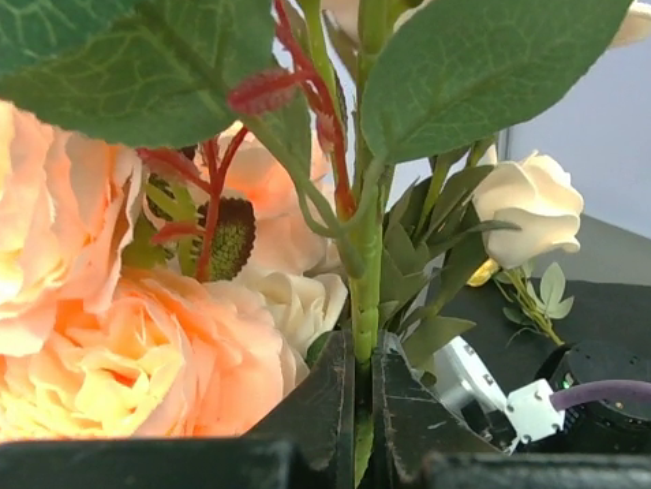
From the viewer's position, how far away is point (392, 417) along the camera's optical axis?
0.279ft

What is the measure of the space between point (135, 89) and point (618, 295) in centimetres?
74.3

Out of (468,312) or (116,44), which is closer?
(116,44)

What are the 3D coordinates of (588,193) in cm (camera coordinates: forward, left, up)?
(91.1, -46.3, 9.0)

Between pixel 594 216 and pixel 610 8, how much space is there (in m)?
0.880

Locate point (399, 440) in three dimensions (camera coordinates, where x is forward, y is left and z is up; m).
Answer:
(0.074, -0.011, -0.028)

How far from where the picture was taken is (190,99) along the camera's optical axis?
0.271ft

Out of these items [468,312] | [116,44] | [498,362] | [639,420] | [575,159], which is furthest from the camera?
[575,159]

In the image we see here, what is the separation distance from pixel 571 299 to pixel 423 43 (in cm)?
64.7

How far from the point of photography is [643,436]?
0.791 feet

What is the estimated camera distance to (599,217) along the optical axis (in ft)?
2.804

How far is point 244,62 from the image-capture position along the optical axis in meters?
0.083

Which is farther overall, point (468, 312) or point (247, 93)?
point (468, 312)

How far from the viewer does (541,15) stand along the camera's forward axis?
0.080 meters

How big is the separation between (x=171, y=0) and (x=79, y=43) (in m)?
0.013

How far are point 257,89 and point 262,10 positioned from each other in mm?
11

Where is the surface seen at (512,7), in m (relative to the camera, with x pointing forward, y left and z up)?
(0.079, -0.028, 0.035)

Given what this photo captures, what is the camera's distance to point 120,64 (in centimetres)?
7.4

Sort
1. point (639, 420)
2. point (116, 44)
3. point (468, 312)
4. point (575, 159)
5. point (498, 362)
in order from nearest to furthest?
point (116, 44)
point (639, 420)
point (498, 362)
point (468, 312)
point (575, 159)

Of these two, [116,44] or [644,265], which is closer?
[116,44]

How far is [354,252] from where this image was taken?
108 mm

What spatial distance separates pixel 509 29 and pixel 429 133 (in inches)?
0.79

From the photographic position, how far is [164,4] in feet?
0.236
